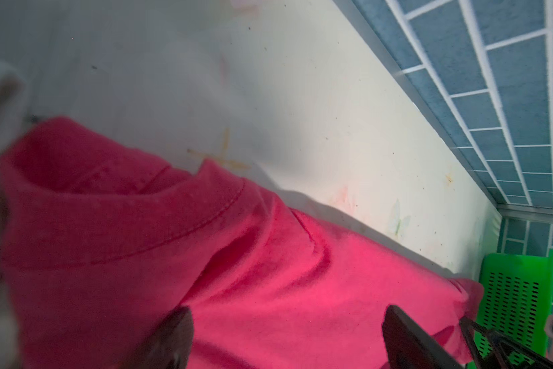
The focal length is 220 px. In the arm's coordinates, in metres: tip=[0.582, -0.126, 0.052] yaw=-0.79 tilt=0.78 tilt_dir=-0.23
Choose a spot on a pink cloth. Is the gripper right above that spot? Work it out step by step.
Pink cloth: at (268, 287)
Where the gripper would land: (252, 291)
Gap right in the image: about 0.010 m
Gap up in the image: about -0.001 m
Image right, in the arm's axes = (cos(yaw), sin(yaw)) = (cos(-0.79), sin(-0.79)) = (0.704, -0.710)
Image up, in the arm's axes = (-sin(yaw), cos(yaw)) = (0.710, 0.704)
Move = gap right * image right + gap up * image up = 0.010 * (0.704, -0.710) + (-0.001) * (0.710, 0.704) = (0.006, -0.008) m
New position = tip + move = (0.582, -0.126) + (0.006, -0.008) = (0.588, -0.134) m
Length of the move = sqrt(0.006^2 + (-0.008)^2) = 0.010 m
Lined up (within 0.02 m)? 0.010 < 0.02, so yes
